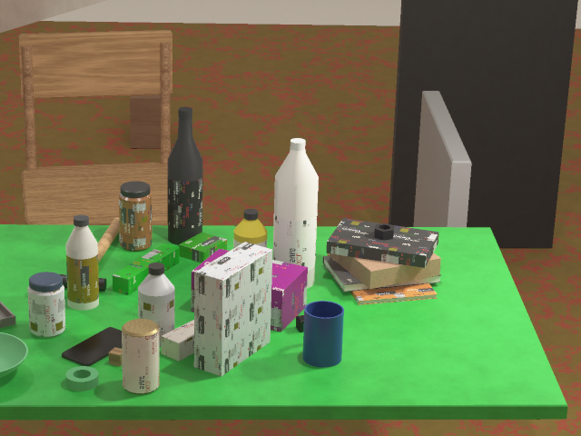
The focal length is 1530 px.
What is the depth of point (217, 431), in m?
3.91
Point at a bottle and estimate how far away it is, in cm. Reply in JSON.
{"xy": [184, 183], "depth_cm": 326.9}
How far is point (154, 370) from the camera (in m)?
2.71
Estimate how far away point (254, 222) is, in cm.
313.7
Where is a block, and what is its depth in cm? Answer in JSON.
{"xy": [115, 357], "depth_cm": 281.1}
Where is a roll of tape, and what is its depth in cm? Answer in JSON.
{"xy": [82, 378], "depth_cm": 273.1}
